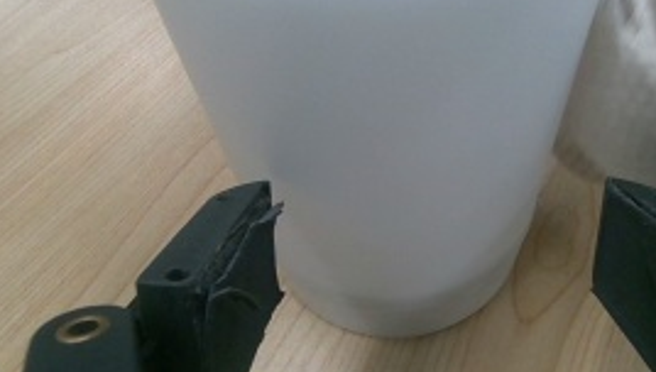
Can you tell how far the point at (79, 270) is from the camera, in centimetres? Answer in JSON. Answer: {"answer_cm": 18.5}
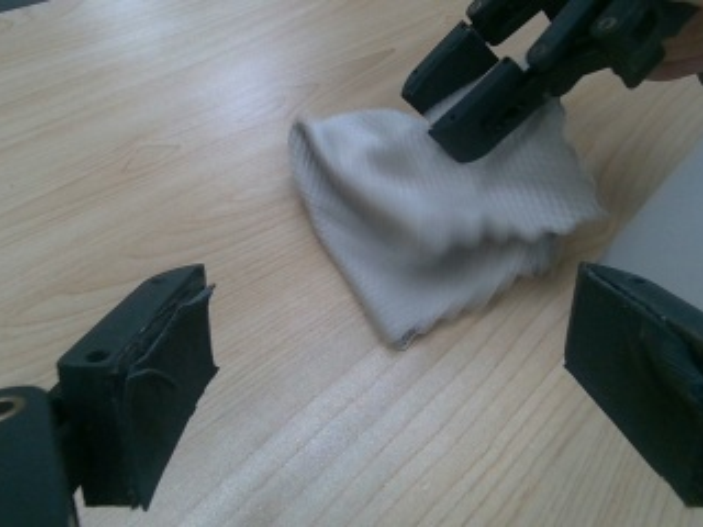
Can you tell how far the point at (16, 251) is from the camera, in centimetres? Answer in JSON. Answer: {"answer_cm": 20.3}
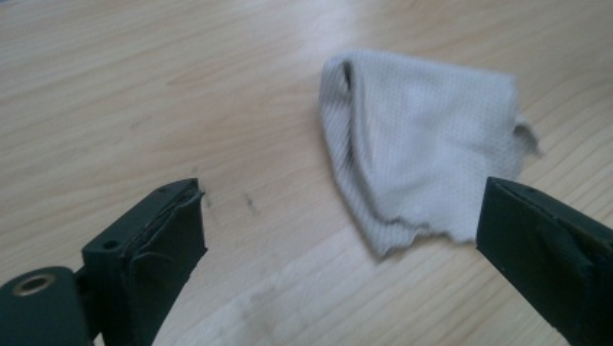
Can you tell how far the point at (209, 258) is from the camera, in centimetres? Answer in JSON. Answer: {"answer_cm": 16.4}
